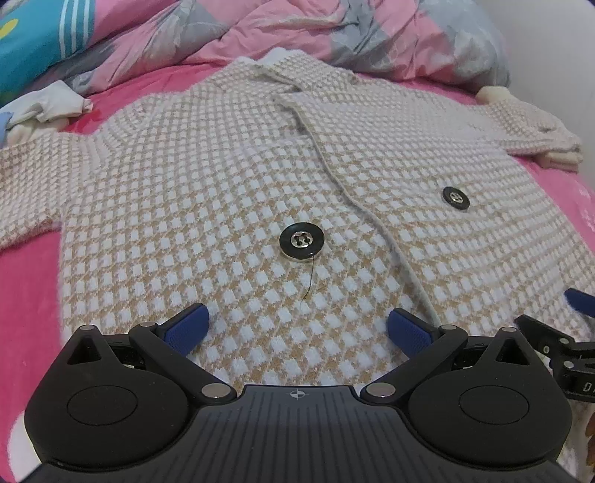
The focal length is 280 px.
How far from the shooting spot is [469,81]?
1.594 ft

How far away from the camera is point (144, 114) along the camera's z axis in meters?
0.28

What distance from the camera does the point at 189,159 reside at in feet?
0.75

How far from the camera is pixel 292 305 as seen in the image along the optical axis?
0.474 feet

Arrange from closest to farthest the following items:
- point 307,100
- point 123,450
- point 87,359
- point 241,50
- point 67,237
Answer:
1. point 123,450
2. point 87,359
3. point 67,237
4. point 307,100
5. point 241,50

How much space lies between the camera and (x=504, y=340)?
0.238 ft

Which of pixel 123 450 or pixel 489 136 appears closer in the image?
pixel 123 450

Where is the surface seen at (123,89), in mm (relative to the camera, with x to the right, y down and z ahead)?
(-311, -278, 364)

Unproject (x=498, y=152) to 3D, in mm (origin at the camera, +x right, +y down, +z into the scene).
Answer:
(262, -122, 283)

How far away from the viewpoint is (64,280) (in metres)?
0.13

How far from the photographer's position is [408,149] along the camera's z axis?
25.3 centimetres

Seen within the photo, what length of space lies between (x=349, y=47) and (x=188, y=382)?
0.54 meters

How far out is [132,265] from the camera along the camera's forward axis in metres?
0.15

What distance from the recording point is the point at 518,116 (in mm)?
386

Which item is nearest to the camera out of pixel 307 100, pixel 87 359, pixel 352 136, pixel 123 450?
pixel 123 450

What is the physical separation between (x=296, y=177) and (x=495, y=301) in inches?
6.64

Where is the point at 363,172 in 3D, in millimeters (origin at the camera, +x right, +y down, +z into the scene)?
(52, -59, 216)

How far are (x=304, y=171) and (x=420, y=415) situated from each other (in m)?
0.20

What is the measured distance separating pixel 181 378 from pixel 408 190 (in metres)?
0.20

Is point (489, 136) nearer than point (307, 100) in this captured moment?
No

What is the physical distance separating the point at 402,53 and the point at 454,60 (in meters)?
0.14

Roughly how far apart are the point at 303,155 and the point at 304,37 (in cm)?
35.9

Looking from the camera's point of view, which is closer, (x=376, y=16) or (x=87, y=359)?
(x=87, y=359)
